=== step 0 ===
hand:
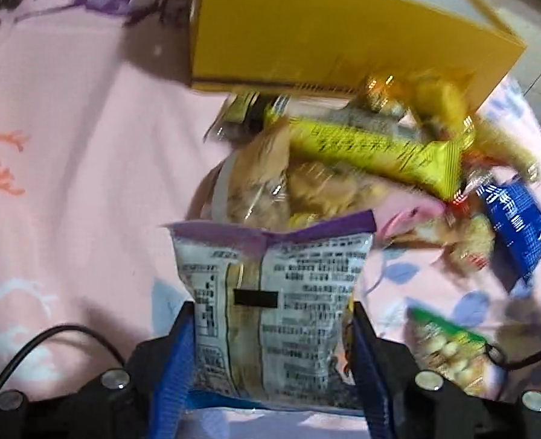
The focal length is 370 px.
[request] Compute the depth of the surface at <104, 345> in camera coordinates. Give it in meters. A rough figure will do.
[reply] 0.18
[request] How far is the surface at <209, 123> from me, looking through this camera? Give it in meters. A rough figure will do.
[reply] 0.28
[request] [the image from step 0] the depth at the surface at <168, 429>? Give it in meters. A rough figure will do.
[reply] 0.07
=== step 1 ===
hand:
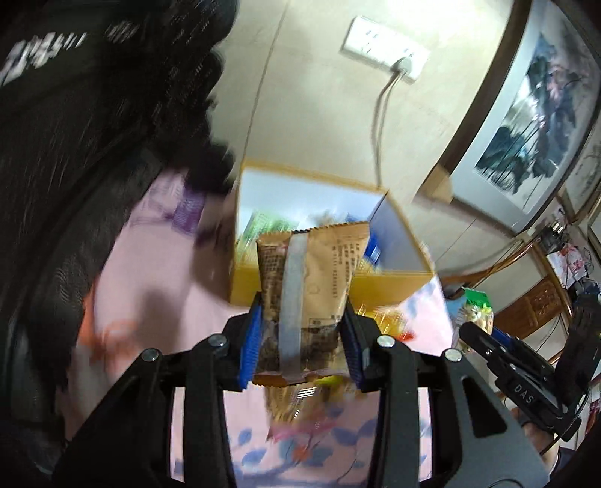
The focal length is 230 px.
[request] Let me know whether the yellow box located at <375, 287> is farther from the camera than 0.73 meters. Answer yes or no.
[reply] No.
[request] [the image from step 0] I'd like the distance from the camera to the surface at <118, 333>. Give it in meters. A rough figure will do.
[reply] 0.19
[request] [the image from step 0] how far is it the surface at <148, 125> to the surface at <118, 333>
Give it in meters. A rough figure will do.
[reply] 0.16
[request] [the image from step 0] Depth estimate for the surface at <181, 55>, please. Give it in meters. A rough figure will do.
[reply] 0.32
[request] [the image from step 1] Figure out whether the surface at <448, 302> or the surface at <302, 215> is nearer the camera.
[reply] surface at <302, 215>
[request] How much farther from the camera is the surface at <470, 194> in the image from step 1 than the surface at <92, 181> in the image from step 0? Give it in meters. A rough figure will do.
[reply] 0.31
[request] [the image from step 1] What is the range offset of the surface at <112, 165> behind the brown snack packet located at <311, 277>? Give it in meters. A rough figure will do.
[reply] 0.16
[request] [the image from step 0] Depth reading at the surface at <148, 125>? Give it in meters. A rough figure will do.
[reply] 0.27
